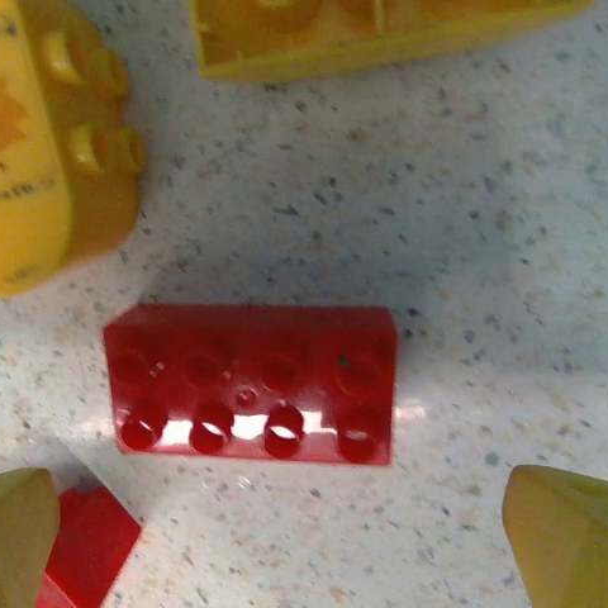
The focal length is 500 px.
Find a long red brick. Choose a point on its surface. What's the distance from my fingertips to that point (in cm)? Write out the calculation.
Where the fingertips would meet: pixel (279, 493), depth ~ 9.3 cm
Long red brick: pixel (251, 384), depth ~ 10.4 cm
Ahead = object depth - fingertip depth = 10.4 - 9.3 = 1.1 cm
Right of the fingertips ~ -0.6 cm
Down from the fingertips ~ -1.9 cm
Total distance = sqrt(ahead**2 + right**2 + down**2) = sqrt(1.1**2 + (-0.6)**2 + (-1.9)**2) = 2.3 cm
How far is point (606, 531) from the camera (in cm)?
6.6
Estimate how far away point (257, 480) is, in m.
0.14
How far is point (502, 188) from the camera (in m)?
0.11
